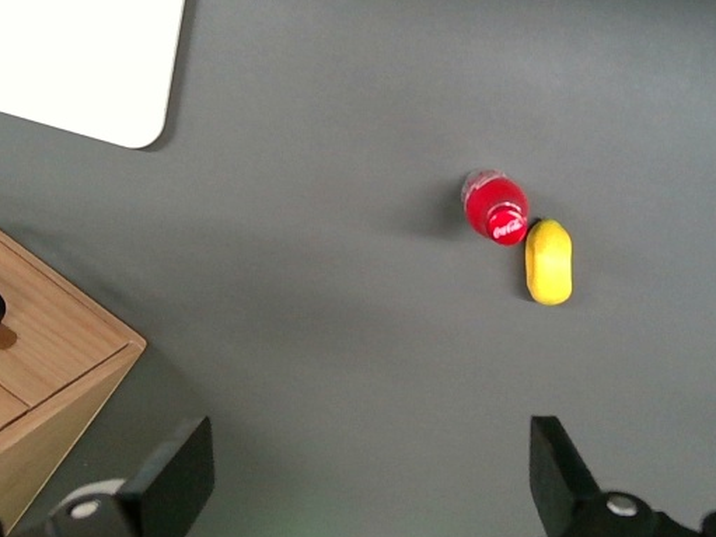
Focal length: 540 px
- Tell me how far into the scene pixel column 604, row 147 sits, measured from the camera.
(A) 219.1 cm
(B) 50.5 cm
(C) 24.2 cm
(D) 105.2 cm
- (B) 50.5 cm
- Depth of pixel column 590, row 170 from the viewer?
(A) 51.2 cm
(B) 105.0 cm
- (A) 51.2 cm
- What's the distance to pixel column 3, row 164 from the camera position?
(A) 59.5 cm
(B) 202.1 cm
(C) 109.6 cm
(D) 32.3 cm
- (A) 59.5 cm
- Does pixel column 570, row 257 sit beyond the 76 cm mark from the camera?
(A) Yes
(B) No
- (B) No
